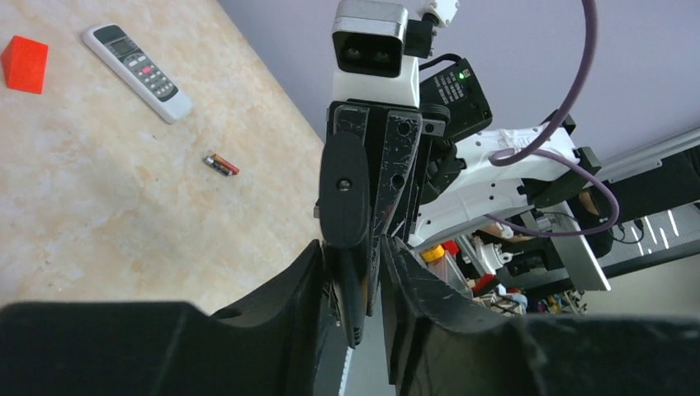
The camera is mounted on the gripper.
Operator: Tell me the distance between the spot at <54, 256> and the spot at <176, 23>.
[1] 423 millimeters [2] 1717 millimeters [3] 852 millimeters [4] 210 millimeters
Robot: [1] 423 millimeters
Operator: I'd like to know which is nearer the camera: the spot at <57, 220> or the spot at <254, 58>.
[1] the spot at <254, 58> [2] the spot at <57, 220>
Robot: [2] the spot at <57, 220>
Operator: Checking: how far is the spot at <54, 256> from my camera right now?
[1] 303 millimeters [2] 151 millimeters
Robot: [1] 303 millimeters
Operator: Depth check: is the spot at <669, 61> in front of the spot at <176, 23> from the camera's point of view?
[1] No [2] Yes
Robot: [1] No
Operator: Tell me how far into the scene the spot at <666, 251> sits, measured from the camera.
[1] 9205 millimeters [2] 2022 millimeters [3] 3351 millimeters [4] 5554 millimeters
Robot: [3] 3351 millimeters
